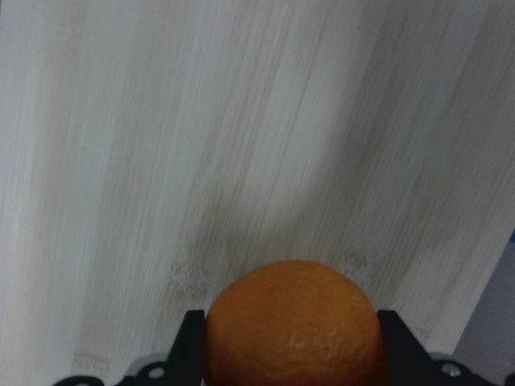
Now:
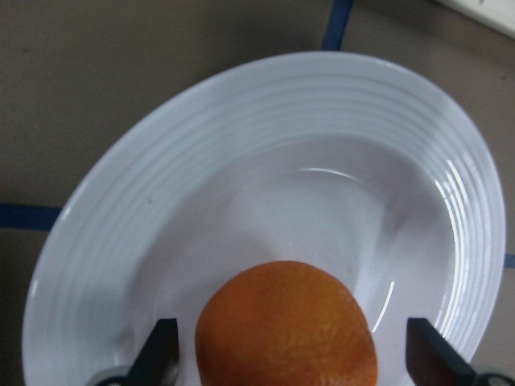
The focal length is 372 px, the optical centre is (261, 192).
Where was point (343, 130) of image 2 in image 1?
out of view
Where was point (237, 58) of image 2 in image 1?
out of view
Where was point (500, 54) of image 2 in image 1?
out of view
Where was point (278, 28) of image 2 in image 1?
out of view
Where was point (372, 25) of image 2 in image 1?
out of view
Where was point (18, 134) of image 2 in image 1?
out of view
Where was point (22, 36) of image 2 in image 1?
out of view
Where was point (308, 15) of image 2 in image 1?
out of view
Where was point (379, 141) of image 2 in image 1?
out of view
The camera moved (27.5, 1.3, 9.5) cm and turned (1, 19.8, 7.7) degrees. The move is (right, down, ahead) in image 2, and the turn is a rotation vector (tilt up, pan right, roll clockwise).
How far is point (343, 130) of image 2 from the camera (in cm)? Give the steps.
In image 1: out of view, so can't triangulate
Estimated depth ≈ 17.6 cm
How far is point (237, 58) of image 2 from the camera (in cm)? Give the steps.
In image 1: out of view, so can't triangulate
Estimated depth ≈ 18.1 cm
